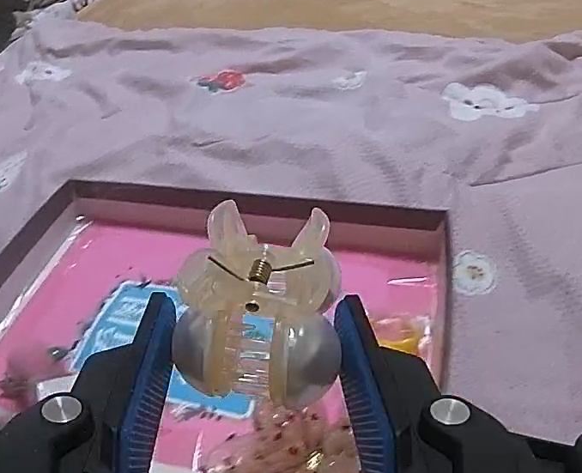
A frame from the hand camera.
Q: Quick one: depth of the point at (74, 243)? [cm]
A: 40.7
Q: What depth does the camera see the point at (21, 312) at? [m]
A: 0.353
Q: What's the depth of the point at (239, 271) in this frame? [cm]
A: 11.4
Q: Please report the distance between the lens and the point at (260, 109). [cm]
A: 51.3
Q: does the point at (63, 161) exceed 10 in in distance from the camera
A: yep
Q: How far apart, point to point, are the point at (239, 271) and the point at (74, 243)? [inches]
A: 13.3
